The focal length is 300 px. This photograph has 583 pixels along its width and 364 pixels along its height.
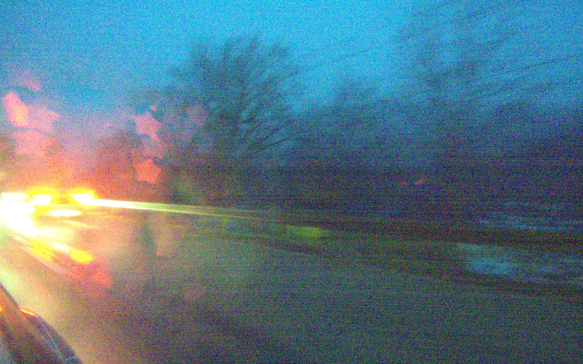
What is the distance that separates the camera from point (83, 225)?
9642 mm

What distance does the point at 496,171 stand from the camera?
19430 millimetres

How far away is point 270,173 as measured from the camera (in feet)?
106

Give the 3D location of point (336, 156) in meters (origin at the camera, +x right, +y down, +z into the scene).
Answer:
(3.76, -1.85, 23.10)

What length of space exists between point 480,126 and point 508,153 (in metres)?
3.26

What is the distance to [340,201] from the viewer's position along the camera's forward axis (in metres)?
21.1

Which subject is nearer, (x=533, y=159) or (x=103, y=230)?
(x=103, y=230)

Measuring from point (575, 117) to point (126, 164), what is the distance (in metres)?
57.7

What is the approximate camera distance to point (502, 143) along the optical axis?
19.5m

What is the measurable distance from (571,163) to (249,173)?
25758 millimetres

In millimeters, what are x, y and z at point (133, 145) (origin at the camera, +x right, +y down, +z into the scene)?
(-28820, -6523, 56837)

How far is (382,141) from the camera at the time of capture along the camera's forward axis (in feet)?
84.1

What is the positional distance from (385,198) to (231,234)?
1523 centimetres

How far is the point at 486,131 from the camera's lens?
17.5 m

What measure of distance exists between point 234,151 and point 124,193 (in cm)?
3586

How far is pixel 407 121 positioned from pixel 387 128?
7.43 feet

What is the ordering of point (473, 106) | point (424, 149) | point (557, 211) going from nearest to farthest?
point (557, 211) < point (473, 106) < point (424, 149)

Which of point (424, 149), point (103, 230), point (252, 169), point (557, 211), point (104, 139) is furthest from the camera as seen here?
point (104, 139)

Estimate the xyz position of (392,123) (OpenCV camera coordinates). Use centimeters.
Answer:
(783, -411, 2242)

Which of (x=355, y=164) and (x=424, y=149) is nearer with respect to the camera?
(x=355, y=164)

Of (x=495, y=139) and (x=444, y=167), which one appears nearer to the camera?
(x=495, y=139)

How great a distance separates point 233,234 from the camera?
97.2ft

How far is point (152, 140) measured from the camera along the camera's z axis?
3707 centimetres
